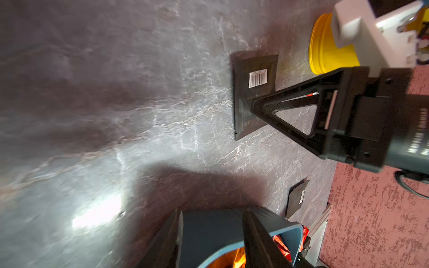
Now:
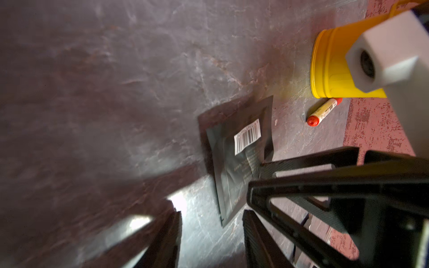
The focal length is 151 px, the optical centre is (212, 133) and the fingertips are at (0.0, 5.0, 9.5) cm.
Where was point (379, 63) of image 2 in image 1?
[340, 22]
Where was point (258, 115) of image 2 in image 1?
[266, 65]
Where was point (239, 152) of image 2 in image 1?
[251, 87]
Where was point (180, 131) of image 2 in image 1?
[207, 66]
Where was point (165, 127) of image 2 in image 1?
[199, 61]
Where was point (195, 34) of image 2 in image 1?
[220, 6]
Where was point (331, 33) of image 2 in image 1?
[327, 17]
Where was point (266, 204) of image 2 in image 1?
[262, 108]
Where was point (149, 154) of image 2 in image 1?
[190, 75]
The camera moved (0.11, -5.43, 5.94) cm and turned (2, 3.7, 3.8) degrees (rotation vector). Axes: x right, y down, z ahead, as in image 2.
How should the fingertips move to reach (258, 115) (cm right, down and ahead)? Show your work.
Same point in image 1: (266, 65)
Lens distortion: small, but non-square pixels can throw off triangulation
Depth by eye ≈ 13.6 cm
Right of the camera = (x - centre x) * depth / focal length = (258 - 212) * 13.6 / 151 = 4.1 cm
Down from the camera = (y - centre y) * depth / focal length = (115 - 133) * 13.6 / 151 = -1.6 cm
From the fingertips = (right, down, depth) - fingertips = (4.1, -1.6, 13.6) - (0.0, 5.0, 9.5) = (4.1, -6.6, 4.1) cm
Would closing now pinch that exact spot? no
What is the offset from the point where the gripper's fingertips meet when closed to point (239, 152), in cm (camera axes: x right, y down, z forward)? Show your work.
Same point in image 1: (251, 87)
Lens distortion: small, but non-square pixels can throw off triangulation
Depth by eye ≈ 12.8 cm
Right of the camera = (x - centre x) * depth / focal length = (239 - 212) * 12.8 / 151 = 2.3 cm
Down from the camera = (y - centre y) * depth / focal length = (152 - 133) * 12.8 / 151 = 1.6 cm
From the fingertips = (right, down, depth) - fingertips = (2.3, 1.6, 12.8) - (0.0, 5.0, 9.5) = (2.3, -3.4, 3.3) cm
Would closing now pinch that exact spot? no
